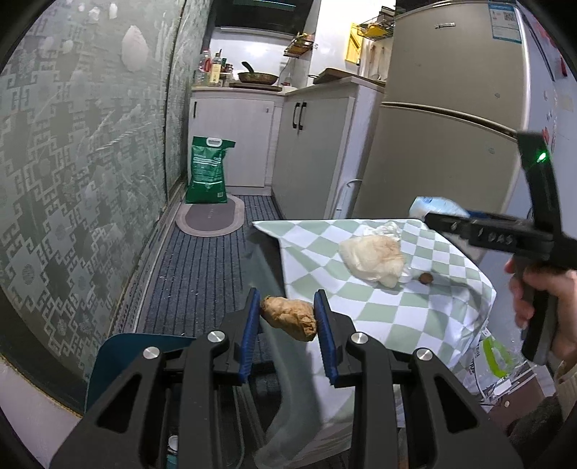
Prompt: Give a pixel on the green sack, and its distance along the optical axis in inches.
Response: (207,170), 49 in

Prompt: Which is at a greater distance from the camera, the spot at (176,116) or the spot at (348,91)?
Response: The spot at (176,116).

Prompt: Is it the spot at (148,146) or the spot at (228,188) that's closer to the camera?
Response: The spot at (148,146).

Prompt: The fridge near (444,144) or the spot at (114,345): which one is nearer the camera?
Response: The spot at (114,345).

Prompt: Give the pixel coordinates of a crumpled brown paper wad.
Response: (289,318)

